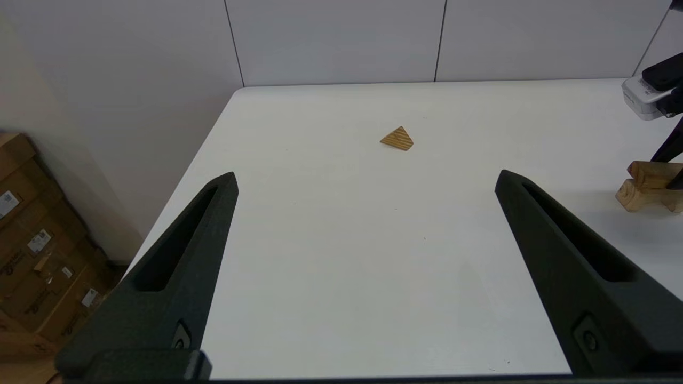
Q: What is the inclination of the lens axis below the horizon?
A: 40°
